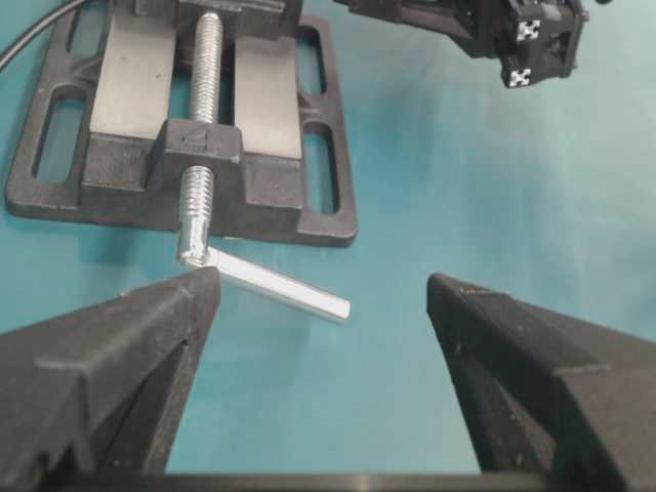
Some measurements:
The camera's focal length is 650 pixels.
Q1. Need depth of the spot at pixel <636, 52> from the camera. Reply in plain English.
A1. The distance between the camera and the spot at pixel <636, 52> comes out to 53.1 cm.

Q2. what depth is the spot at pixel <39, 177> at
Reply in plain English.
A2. The camera is separated from the spot at pixel <39, 177> by 30.0 cm.

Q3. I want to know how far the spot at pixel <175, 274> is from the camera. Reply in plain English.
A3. Along the camera's viewing axis, the spot at pixel <175, 274> is 28.8 cm out.

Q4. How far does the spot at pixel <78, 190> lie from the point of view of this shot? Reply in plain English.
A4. Along the camera's viewing axis, the spot at pixel <78, 190> is 27.9 cm out.

